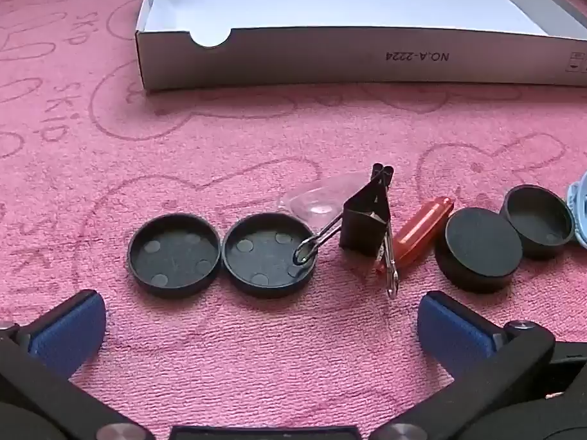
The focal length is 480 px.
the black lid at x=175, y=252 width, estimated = 3 centimeters
